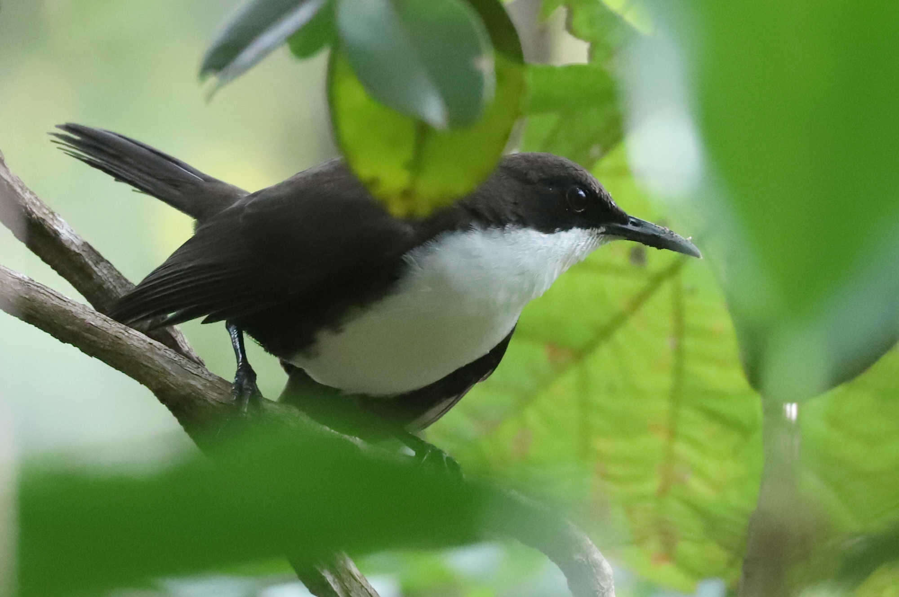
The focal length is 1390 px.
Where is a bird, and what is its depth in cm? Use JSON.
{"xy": [366, 276], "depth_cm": 40.5}
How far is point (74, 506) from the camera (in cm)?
17.2
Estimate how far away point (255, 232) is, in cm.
41.9
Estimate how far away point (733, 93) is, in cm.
18.0
